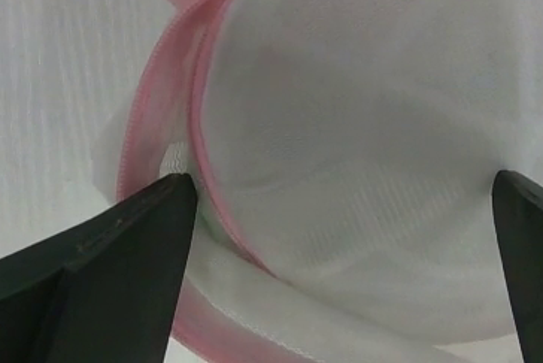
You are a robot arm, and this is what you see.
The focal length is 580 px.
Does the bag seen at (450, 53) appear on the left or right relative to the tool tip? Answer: right
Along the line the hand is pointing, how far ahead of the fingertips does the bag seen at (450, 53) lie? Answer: 0.025m
